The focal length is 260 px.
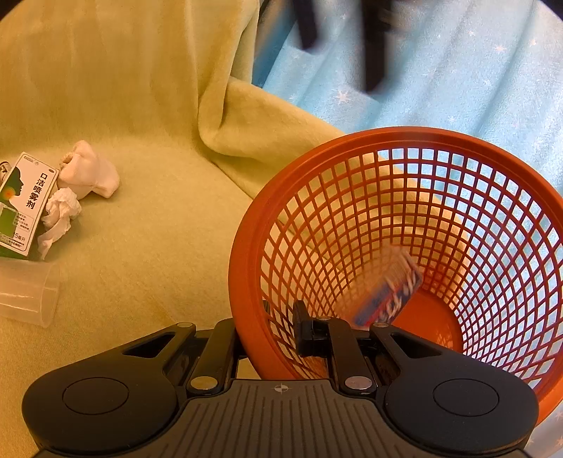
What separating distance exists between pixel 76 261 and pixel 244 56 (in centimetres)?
48.6

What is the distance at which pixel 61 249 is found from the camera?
0.216m

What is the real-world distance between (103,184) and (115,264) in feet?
0.445

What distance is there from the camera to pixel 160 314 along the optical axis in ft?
0.750

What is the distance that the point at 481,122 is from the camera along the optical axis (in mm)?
331

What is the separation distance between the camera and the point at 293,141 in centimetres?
35.2

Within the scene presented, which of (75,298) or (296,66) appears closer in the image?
(75,298)

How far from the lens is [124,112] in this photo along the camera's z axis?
1.219 ft

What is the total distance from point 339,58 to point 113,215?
512 millimetres

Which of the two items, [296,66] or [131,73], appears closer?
[131,73]

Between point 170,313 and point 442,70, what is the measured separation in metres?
0.588

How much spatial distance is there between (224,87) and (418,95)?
1.199 ft

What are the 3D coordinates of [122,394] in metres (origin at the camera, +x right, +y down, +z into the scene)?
(-0.036, 0.033, 0.047)

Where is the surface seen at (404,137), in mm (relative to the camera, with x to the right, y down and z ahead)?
(80, -72, 142)

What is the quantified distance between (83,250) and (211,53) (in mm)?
412

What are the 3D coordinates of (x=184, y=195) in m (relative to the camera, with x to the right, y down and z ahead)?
(-0.154, -0.094, 0.411)

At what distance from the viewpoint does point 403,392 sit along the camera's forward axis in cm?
5.0

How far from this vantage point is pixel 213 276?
0.995 ft

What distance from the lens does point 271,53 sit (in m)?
0.499

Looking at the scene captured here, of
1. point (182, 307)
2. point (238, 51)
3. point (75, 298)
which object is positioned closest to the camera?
point (75, 298)

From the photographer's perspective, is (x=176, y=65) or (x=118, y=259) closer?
(x=118, y=259)

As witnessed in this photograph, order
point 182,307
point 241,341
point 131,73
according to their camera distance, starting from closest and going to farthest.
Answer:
point 241,341
point 182,307
point 131,73

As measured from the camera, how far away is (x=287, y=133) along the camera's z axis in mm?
356
